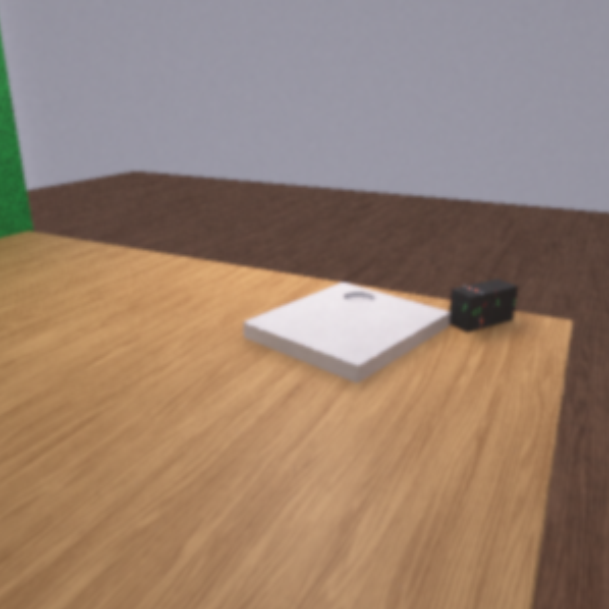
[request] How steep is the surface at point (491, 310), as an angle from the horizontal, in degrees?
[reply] 90
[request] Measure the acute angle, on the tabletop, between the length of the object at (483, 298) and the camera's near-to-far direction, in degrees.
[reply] 59
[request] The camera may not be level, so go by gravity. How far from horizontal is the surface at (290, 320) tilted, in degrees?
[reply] 0
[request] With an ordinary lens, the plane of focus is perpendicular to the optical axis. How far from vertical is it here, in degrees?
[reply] 21
